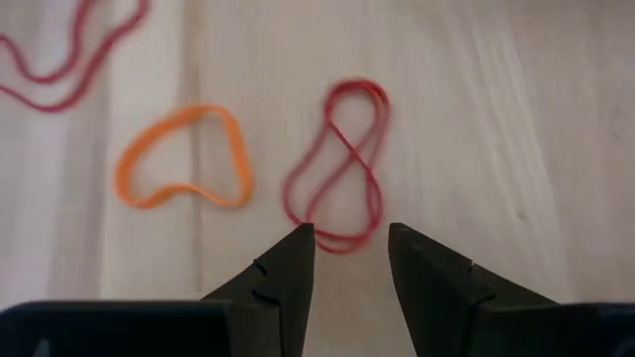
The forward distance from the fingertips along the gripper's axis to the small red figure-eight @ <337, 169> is 0.03 metres.
